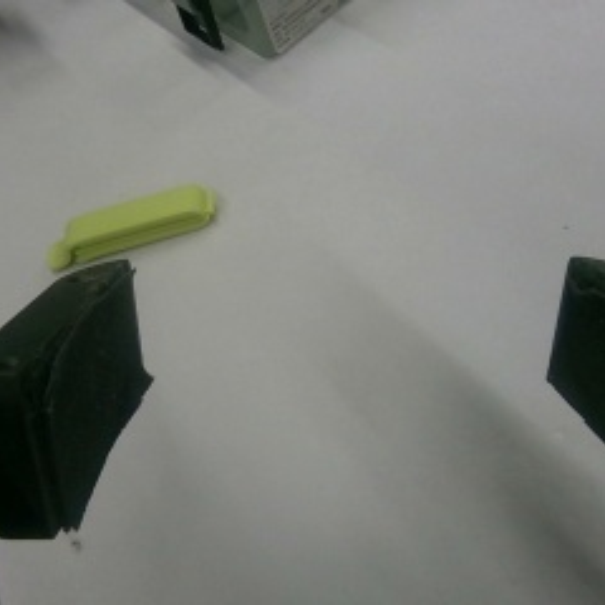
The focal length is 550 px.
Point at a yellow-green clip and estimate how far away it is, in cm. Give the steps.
Position in the image: (172, 213)
Endpoints: (124, 205), (136, 246)
Size in pixels = sqrt((136 - 124)^2 + (246 - 205)^2) = 43 px
Physical size: about 1.5 cm
Distance = focal length * physical size / size in pixels = 550 * 1.5 / 43 = 19.2 cm
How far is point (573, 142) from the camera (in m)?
0.17
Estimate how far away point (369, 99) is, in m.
0.20
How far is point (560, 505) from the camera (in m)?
0.12
